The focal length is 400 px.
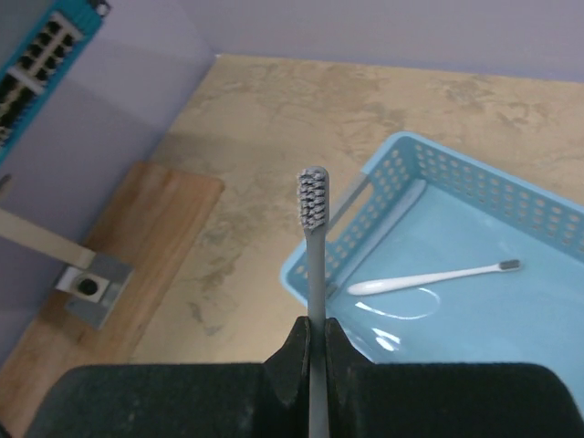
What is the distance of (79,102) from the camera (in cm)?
66.5

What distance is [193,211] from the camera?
2.012 feet

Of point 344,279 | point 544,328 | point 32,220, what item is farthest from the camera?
point 32,220

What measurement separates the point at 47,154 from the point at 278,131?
0.362m

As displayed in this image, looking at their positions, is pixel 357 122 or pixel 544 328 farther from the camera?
pixel 357 122

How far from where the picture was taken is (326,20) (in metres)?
0.588

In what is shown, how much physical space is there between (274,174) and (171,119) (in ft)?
1.037

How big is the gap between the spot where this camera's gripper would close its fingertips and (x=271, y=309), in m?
0.354

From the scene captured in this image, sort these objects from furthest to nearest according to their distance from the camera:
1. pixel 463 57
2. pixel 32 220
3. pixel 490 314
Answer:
pixel 32 220 > pixel 463 57 > pixel 490 314

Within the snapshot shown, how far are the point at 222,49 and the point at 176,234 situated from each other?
40.9cm

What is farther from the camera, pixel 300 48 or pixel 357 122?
pixel 300 48

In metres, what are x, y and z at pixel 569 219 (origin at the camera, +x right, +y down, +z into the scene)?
(0.239, 0.000, 0.319)

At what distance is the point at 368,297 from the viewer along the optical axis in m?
0.438

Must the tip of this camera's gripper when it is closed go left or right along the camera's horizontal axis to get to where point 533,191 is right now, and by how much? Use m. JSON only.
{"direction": "right", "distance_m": 0.200}

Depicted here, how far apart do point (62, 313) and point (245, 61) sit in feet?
1.745

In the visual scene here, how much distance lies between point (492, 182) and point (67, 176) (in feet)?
2.105

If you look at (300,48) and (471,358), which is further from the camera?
(300,48)

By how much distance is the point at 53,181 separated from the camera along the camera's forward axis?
0.664 meters

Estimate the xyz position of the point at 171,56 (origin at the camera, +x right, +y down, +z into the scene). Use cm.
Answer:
(-22.4, -30.4, 76.2)

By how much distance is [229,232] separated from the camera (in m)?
0.580

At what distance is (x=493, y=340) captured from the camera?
362 mm

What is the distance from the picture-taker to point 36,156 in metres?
0.638

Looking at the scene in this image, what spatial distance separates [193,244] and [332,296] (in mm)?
245

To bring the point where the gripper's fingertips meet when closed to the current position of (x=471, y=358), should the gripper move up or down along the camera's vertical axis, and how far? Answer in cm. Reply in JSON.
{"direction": "down", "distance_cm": 9.6}

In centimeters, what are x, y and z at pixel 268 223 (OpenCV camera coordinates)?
(-3.1, 0.6, 55.4)

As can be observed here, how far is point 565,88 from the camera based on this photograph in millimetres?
446

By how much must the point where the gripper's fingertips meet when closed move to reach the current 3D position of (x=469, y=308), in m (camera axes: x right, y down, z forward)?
(0.169, 0.053, 0.239)
